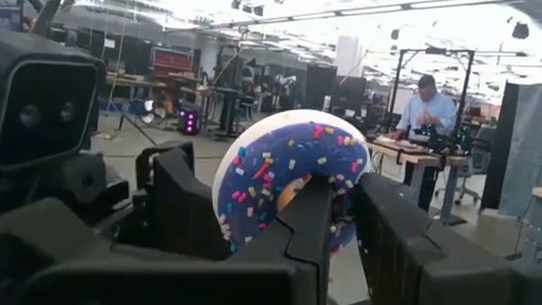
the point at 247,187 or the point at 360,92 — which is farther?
the point at 360,92

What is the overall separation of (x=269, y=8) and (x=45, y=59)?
5501mm

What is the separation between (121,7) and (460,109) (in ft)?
14.97

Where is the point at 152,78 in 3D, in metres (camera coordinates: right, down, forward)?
(-1.678, -1.063, 5.230)

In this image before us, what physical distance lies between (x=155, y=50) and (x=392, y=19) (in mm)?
3436

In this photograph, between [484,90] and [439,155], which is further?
[484,90]

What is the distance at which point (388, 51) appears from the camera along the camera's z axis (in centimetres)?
497.9

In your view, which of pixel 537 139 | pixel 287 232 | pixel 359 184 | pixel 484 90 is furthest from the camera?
pixel 484 90

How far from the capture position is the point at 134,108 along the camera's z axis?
206.10 inches

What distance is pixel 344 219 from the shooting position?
10.3 cm

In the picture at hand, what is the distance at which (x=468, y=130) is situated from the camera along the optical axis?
3624 millimetres

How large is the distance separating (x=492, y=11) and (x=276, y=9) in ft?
10.04

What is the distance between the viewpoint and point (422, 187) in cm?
332.6

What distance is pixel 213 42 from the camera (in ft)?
17.39

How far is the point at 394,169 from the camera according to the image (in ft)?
11.25

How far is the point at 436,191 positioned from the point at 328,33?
9.390ft

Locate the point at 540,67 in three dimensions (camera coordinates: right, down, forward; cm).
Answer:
(369.0, -116.1, 457.6)

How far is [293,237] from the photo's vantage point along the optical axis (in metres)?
0.07

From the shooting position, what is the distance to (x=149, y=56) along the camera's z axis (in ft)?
17.02

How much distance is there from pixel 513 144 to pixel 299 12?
10.925ft

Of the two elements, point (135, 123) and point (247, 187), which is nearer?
point (247, 187)

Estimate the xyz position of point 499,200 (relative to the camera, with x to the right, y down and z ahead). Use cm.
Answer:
(269.6, 56.7, 407.1)

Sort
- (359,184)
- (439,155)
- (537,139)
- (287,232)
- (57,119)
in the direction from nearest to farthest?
(287,232)
(359,184)
(57,119)
(439,155)
(537,139)
